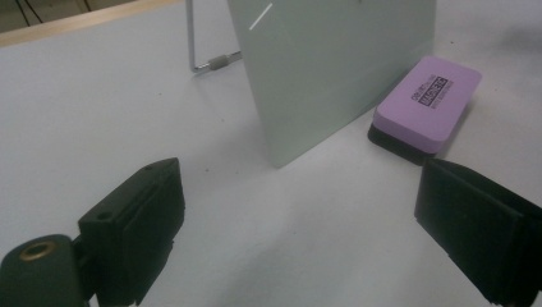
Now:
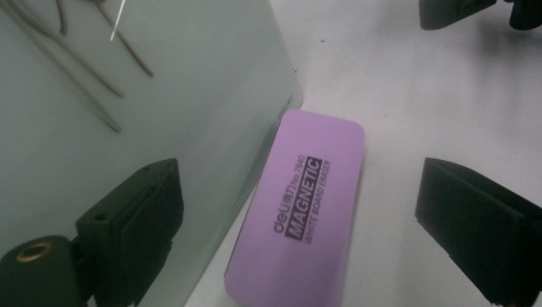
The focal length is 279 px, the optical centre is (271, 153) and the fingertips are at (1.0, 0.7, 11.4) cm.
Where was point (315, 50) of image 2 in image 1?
[444, 45]
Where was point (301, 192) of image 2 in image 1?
[431, 88]
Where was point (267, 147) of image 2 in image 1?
[404, 74]
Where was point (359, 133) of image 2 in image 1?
[477, 77]
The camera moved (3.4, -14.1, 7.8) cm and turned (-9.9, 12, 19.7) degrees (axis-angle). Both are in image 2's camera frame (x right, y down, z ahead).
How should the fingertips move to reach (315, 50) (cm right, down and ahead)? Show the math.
In image 1: (444, 45)
Lens distortion: small
With the camera's turn undone = (444, 45) rotated by (9.9, -12, -19.7) degrees = (332, -46)
Shift in y = -46 - 50 = -96 px
Pixels from centre = -46 - 153 = -199 px
Depth = (focal length * move down - pixels from centre * move ahead) / shift = (279 * (-14.1) - (-199) * 7.8) / (-96) = (-3933.9 - (-1552.2)) / (-96) = -2381.7 / (-96) = 24.8 cm
Right of the camera = (x - centre x) * depth / focal length = (315 - 271) * 24.8 / 279 = 3.9 cm
Down from the camera = (y - centre y) * depth / focal length = (50 - 153) * 24.8 / 279 = -9.2 cm
From the fingertips = (right, down, depth) - fingertips = (3.9, -9.2, 24.8) - (1.0, 0.7, 11.4) = (2.9, -9.9, 13.4) cm
Between the fingers? no
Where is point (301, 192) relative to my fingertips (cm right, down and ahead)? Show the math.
In image 1: (431, 88)
Lens distortion: small
With the camera's turn undone = (431, 88) rotated by (9.9, -12, -19.7) degrees = (332, 2)
Shift in y = 2 - 192 = -190 px
Pixels from centre = 2 - 153 = -151 px
Depth = (focal length * move down - pixels from centre * move ahead) / shift = (279 * (-14.1) - (-151) * 7.8) / (-190) = (-3933.9 - (-1177.8)) / (-190) = -2756.1 / (-190) = 14.5 cm
Right of the camera = (x - centre x) * depth / focal length = (301 - 271) * 14.5 / 279 = 1.6 cm
Down from the camera = (y - centre y) * depth / focal length = (192 - 153) * 14.5 / 279 = 2.0 cm
From the fingertips = (right, down, depth) - fingertips = (1.6, 2.0, 14.5) - (1.0, 0.7, 11.4) = (0.6, 1.3, 3.1) cm
Between the fingers? no
